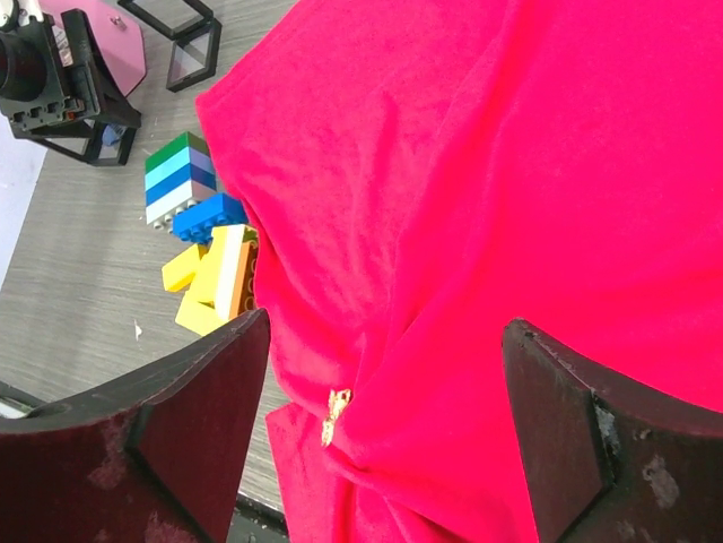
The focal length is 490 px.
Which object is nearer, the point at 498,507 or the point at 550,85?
the point at 498,507

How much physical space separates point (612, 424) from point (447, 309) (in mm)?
212

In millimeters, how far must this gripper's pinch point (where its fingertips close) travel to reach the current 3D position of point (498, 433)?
155

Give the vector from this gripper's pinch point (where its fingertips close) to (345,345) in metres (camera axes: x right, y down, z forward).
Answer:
(-0.018, 0.036, 0.202)

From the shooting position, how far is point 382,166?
374 millimetres

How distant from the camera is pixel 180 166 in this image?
0.475m

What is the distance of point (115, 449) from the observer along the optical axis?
0.071 m

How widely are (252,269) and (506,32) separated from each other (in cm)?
25.8

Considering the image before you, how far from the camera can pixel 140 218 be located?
21.56 inches

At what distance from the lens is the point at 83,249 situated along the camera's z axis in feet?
1.953

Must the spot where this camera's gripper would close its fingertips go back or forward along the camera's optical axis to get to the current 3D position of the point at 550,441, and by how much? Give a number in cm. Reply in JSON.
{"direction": "back", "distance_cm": 4.7}

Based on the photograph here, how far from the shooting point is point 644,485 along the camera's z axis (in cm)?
6.4

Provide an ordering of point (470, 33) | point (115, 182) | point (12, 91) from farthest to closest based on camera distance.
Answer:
point (115, 182), point (12, 91), point (470, 33)

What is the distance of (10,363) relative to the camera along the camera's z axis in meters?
0.624

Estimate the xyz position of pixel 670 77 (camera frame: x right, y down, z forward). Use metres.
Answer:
(0.183, -0.115, 0.276)

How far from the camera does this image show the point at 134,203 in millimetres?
560

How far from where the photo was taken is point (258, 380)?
14.3 cm

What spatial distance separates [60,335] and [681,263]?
616 millimetres

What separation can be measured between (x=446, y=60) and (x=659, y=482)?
35.7 cm

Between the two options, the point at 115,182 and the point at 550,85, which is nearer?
the point at 550,85

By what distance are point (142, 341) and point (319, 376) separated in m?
0.239

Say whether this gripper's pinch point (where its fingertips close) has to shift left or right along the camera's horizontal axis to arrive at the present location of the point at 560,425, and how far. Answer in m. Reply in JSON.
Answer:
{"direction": "right", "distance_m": 0.034}

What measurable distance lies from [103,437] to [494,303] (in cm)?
25.1

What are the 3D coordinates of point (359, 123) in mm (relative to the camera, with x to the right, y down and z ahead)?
(-1, -120, 399)

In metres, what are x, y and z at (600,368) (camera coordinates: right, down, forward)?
(0.050, 0.020, 0.099)

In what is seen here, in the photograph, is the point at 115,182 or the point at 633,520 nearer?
the point at 633,520

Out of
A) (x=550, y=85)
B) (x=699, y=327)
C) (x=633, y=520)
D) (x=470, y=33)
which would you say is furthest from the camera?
(x=470, y=33)
